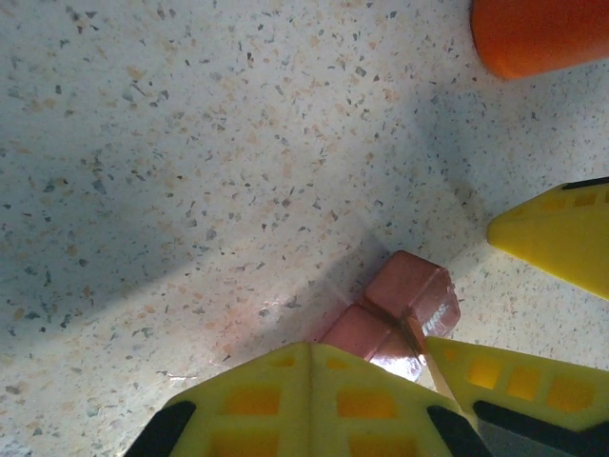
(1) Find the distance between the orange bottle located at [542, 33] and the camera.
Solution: 14.4 cm
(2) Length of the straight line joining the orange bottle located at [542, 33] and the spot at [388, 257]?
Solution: 10.7 cm
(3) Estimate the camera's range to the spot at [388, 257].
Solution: 15.9 cm
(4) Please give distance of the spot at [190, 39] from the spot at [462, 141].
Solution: 12.5 cm
